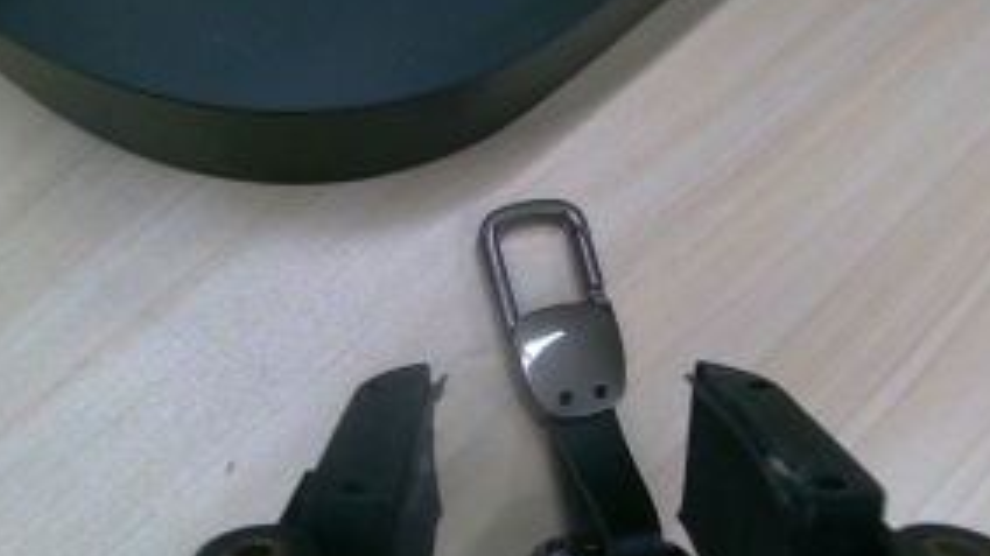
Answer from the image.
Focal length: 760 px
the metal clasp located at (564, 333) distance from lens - 14.1 centimeters
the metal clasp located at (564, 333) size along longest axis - 4.3 centimeters
